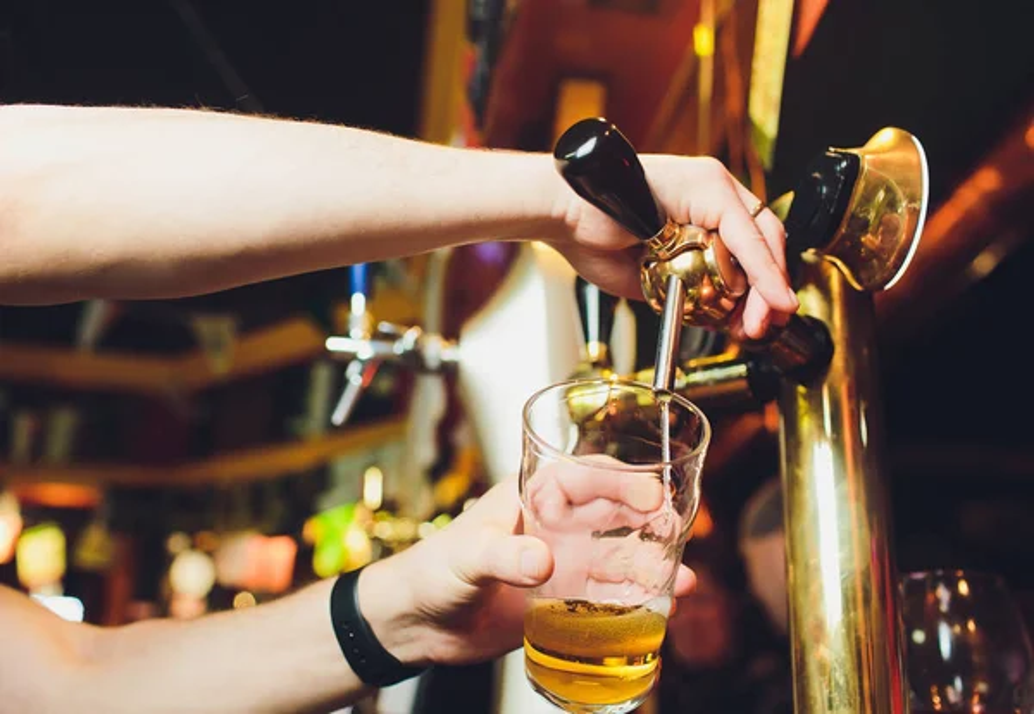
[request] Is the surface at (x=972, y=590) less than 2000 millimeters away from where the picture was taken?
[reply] Yep
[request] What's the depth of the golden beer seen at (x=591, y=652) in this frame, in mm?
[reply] Around 508 millimeters
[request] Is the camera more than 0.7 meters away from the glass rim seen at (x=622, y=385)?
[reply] Nope
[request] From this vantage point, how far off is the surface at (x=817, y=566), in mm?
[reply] Around 567 millimeters
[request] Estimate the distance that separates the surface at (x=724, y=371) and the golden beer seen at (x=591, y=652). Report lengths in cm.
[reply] Around 17.0 centimeters
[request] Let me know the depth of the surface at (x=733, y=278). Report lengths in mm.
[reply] Around 560 millimeters
